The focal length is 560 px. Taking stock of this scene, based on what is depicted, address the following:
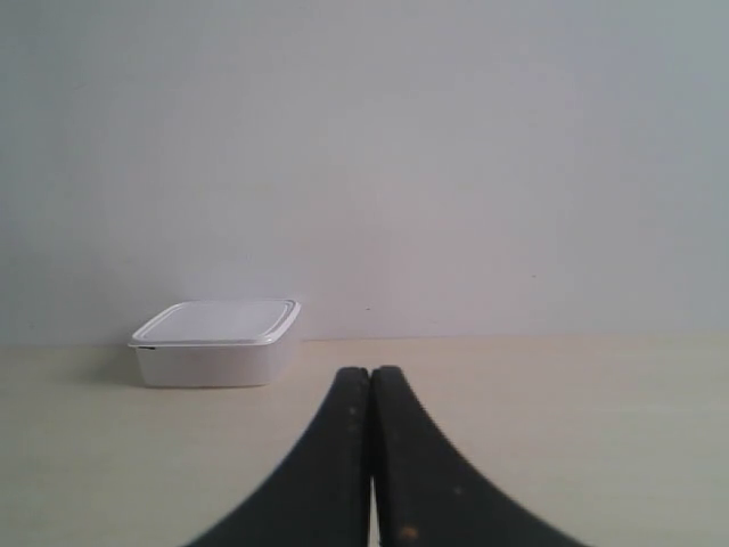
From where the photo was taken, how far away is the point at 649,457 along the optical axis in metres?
0.457

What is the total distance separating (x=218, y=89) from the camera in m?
0.635

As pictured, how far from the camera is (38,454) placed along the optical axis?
51.6 centimetres

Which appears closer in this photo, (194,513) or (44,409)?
(194,513)

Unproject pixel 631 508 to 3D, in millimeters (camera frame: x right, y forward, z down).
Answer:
(192, 406, 185)

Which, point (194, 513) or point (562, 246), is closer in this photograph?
point (194, 513)

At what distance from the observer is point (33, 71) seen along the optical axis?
25.32 inches

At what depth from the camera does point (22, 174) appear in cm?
68.7

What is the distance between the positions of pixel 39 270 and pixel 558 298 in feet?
2.151

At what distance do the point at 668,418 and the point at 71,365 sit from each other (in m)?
0.655

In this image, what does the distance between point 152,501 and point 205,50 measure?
0.453 meters

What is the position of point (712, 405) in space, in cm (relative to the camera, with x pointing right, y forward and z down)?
(32.2, 52.2, 14.2)

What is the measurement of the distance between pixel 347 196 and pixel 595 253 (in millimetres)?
296

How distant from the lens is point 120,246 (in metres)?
0.712

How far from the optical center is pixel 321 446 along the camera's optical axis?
0.278 ft

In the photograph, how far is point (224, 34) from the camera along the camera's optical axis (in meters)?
0.614

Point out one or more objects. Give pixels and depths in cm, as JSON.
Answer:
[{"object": "white container", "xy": [215, 342], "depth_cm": 59.4}]
